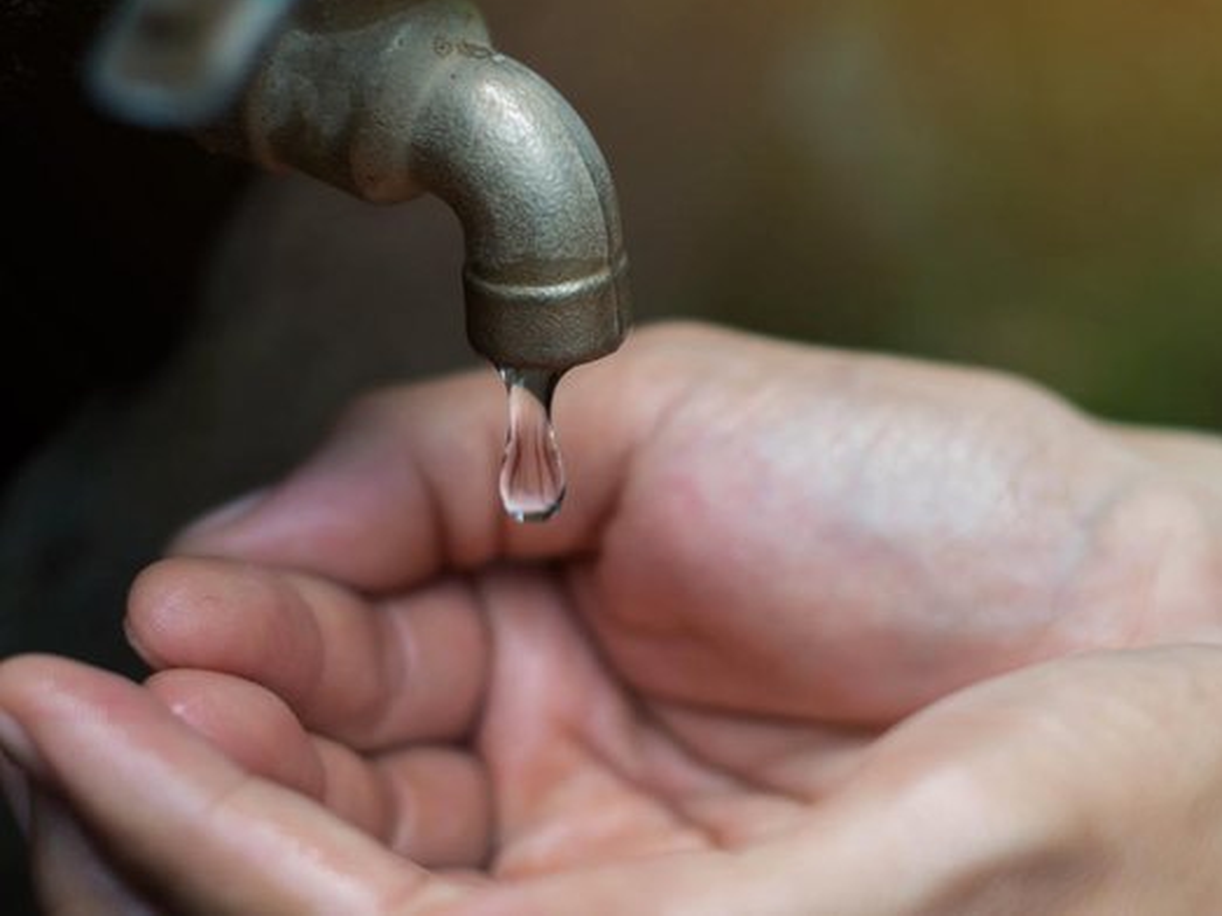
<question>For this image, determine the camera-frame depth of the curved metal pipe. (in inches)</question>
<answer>It's about 12.8 inches away.</answer>
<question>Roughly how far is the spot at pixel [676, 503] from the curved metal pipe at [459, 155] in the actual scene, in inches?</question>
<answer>About 4.0 inches, straight-line.</answer>
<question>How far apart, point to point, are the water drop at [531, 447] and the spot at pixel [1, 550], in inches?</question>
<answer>That's roughly 2.8 inches.</answer>
